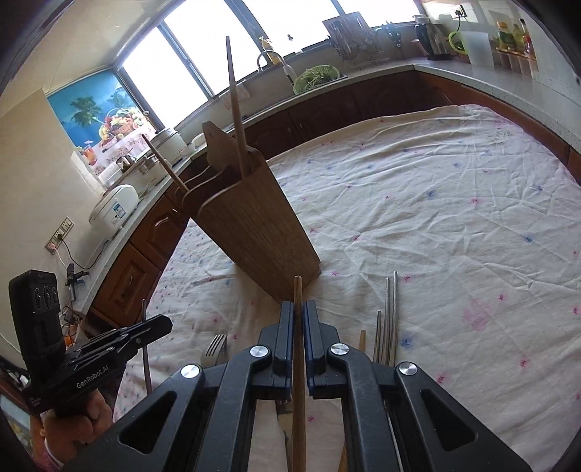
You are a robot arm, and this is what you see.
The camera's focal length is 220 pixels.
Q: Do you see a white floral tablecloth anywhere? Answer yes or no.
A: yes
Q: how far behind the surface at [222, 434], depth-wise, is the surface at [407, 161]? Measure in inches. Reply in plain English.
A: 10.1 inches.
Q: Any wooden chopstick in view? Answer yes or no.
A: yes
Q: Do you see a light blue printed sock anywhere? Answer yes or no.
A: no
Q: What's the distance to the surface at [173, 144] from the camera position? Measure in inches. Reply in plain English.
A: I'd say 55.2 inches.
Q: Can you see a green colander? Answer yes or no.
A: yes
